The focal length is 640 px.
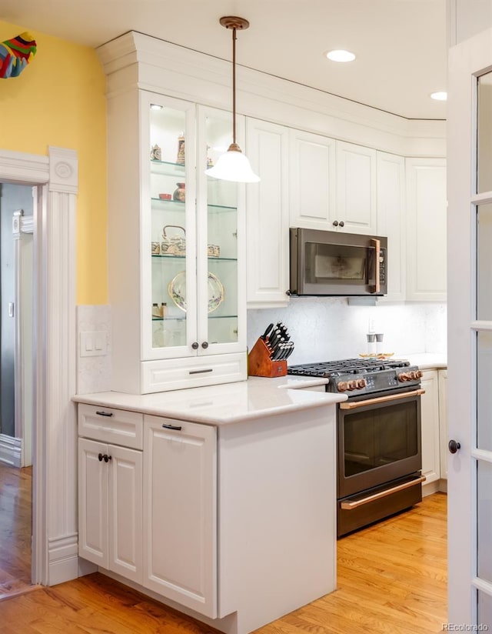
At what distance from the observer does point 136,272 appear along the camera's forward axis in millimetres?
3098

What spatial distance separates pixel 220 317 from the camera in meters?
3.43

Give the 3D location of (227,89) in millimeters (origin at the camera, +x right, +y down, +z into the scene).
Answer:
(-100, -1209, 3424)

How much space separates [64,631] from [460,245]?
2130 millimetres

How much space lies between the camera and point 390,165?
452 cm

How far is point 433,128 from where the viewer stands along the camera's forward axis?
15.3 ft

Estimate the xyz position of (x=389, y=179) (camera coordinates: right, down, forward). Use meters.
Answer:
(1.00, -0.96, 4.50)

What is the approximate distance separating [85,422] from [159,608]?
907 millimetres

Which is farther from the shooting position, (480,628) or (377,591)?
(377,591)

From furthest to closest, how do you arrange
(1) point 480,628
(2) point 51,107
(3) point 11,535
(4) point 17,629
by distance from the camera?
(3) point 11,535
(2) point 51,107
(4) point 17,629
(1) point 480,628

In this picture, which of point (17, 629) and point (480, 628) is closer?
point (480, 628)

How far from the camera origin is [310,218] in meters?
3.92

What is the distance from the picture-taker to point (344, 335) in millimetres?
4672

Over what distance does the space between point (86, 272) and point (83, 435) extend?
31.2 inches

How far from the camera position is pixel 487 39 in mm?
1877

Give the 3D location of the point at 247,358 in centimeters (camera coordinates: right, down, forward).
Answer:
(1, 23, 366)

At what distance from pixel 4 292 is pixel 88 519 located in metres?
3.11

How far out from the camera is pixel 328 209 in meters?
4.04

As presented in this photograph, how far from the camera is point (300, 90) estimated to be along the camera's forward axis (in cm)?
380

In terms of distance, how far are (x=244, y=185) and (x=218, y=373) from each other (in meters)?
1.03

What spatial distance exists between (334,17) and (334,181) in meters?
1.30

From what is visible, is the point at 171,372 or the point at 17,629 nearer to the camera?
the point at 17,629

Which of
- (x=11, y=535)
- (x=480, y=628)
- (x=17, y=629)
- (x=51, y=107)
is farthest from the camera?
(x=11, y=535)
